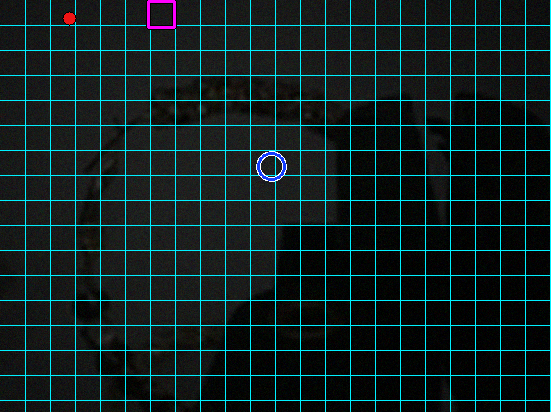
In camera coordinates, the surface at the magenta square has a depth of 0.268 meters.
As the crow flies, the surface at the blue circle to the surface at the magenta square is 0.063 meters.
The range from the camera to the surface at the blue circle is 0.239 meters.
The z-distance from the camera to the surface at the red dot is 0.270 meters.
